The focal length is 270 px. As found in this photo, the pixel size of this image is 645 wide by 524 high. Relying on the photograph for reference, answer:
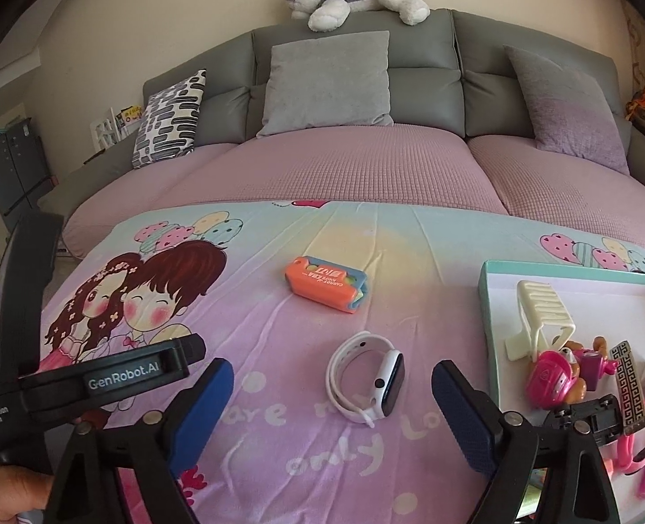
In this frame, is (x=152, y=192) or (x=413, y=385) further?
(x=152, y=192)

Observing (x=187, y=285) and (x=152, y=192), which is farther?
(x=152, y=192)

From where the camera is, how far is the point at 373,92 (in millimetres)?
657

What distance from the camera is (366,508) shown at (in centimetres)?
10.4

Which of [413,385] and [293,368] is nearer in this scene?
[413,385]

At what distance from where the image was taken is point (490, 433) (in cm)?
5.5

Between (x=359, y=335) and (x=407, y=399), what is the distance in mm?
55

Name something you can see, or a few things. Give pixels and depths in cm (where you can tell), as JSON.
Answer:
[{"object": "cartoon blanket", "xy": [280, 437], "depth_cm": 14.6}, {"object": "orange box", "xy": [325, 289], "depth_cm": 21.7}, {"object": "white smartwatch", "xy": [365, 384]}, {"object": "grey sofa", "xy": [422, 82], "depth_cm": 69.4}, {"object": "black toy car", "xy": [587, 415]}, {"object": "cream hair clip", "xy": [538, 318], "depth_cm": 12.0}]

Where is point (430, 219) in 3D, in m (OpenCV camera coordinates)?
(0.125, -0.051, 0.299)

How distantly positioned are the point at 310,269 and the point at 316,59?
768 mm

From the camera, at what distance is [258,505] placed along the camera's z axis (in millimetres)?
111

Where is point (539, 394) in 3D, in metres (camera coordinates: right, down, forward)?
(0.129, 0.075, 0.109)

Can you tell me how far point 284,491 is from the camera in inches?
4.62

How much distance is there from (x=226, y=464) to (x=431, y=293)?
20.3 centimetres

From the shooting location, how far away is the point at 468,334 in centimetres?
17.9

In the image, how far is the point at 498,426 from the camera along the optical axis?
56 millimetres

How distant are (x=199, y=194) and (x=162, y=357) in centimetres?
48.3

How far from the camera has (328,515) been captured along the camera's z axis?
0.103 meters
